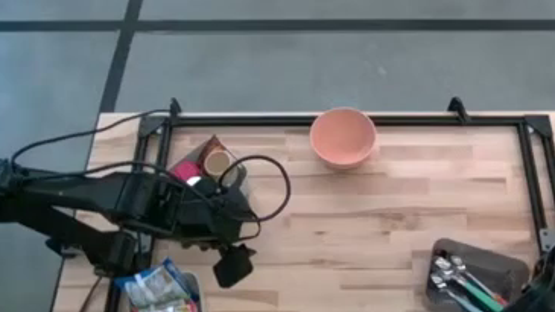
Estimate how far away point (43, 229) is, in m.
0.781
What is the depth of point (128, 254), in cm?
91.8
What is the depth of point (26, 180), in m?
0.646
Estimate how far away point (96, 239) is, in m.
0.872
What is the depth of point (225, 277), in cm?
75.4
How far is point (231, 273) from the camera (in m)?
0.751
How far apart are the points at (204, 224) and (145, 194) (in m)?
0.086
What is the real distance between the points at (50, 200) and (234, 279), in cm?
27.9
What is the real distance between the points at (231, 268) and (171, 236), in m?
0.134
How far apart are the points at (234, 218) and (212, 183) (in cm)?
15.7
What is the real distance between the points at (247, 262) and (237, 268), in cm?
1.8
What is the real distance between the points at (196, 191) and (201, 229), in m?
0.176
